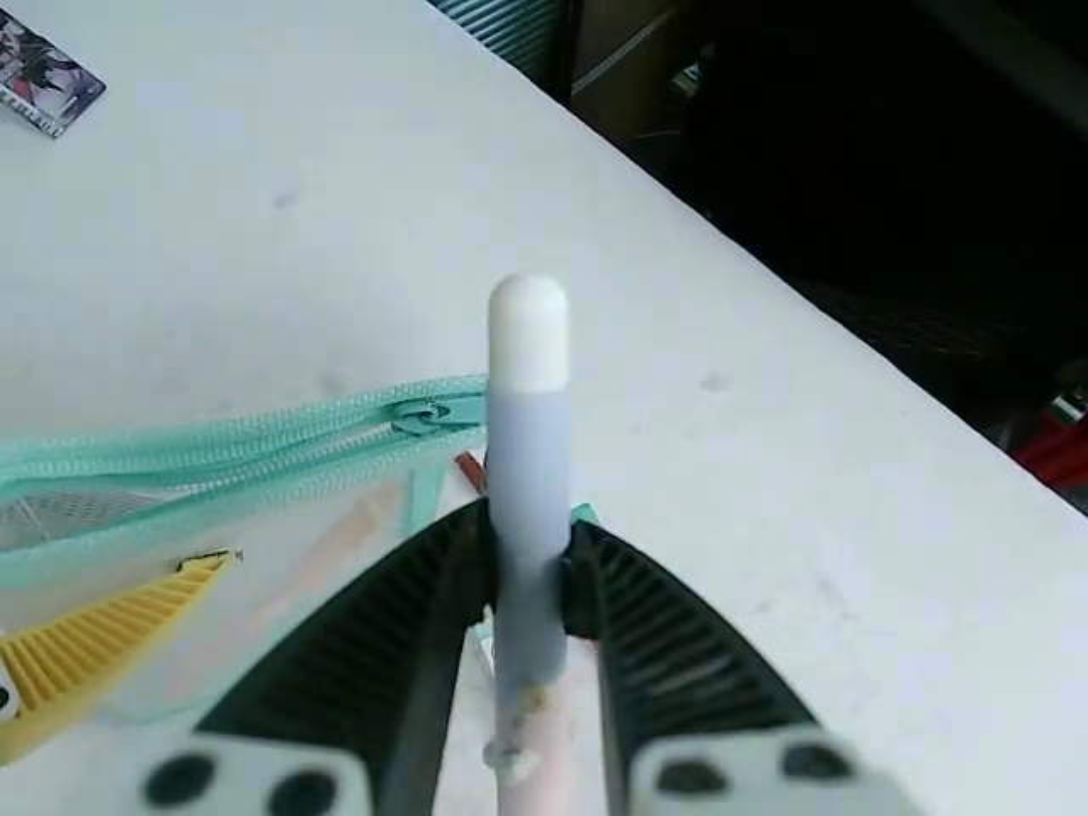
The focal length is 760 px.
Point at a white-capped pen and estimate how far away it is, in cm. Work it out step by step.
Position in the image: (529, 427)
Edge pixels: (497, 545), (566, 545)
Span in the image = 566 - 497 = 69 px
True span ≈ 1.2 cm
Depth = focal length * true span / span in the image = 760 * 1.2 / 69 = 13.2 cm
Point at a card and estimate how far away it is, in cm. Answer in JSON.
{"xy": [38, 87], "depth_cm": 42.0}
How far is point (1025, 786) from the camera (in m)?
0.398
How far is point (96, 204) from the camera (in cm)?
41.0
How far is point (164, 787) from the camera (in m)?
0.070
